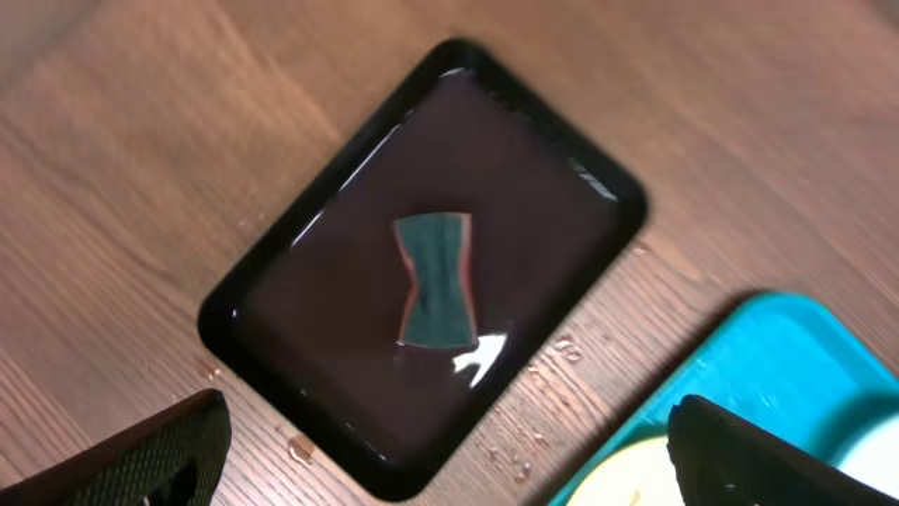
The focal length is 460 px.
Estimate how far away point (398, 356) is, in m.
0.330
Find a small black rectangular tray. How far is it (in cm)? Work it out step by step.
Position in the image: (278, 371)
Endpoints: (291, 419), (556, 115)
Apparent span = √((556 - 291)² + (419 - 115)²) = 403 px
Real span ≈ 27.5 cm
Distance from the camera = focal length × real span / apparent span = 460 × 27.5 / 403 = 31.4 cm
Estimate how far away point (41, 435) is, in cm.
32.6
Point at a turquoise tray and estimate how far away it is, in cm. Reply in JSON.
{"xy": [781, 366], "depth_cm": 33.8}
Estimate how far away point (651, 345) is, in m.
0.341
